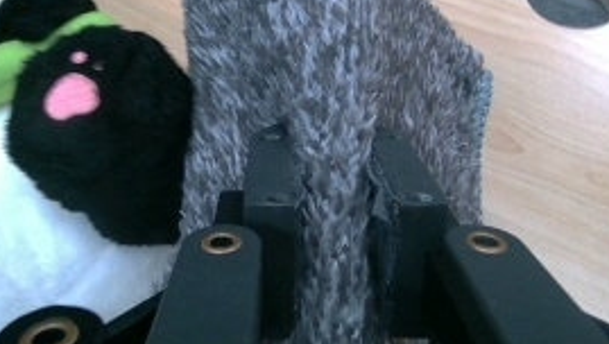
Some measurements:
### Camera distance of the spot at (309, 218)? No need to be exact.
8 centimetres

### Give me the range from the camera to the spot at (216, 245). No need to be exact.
7 centimetres

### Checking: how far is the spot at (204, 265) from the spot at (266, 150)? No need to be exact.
3 centimetres

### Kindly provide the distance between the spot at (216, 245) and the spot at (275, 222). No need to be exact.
1 centimetre

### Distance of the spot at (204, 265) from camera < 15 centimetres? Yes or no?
yes

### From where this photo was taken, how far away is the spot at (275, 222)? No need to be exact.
8 centimetres

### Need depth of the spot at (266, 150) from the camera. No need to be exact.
9 centimetres

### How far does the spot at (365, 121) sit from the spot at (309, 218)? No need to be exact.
2 centimetres

